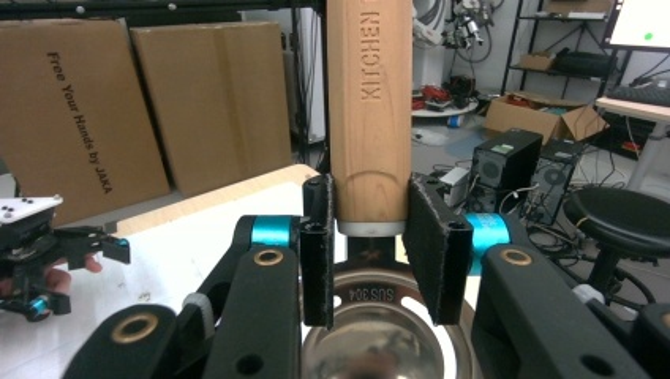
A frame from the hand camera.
Tell me the distance from the camera to the spot at (642, 262). Use cm.
Answer:
Roughly 139 cm.
Seen from the camera, which is farther off, the spot at (144, 193) or the wooden-handled utensil at (368, 111)?
Answer:
The spot at (144, 193) is the farther one.
From the camera, how far is the spot at (318, 305)? Use cm.
Answer:
Around 8 cm.
